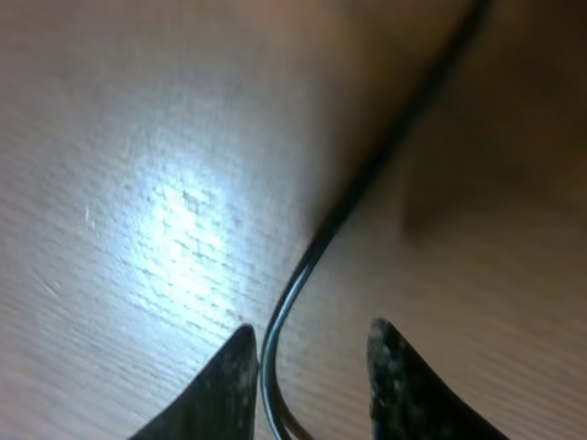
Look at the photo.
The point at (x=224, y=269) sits 12.7 centimetres from the camera.
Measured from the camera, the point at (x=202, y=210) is 12.0 centimetres away.
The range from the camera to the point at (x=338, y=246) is 12.0 centimetres.
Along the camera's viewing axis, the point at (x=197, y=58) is 10.5 centimetres out.
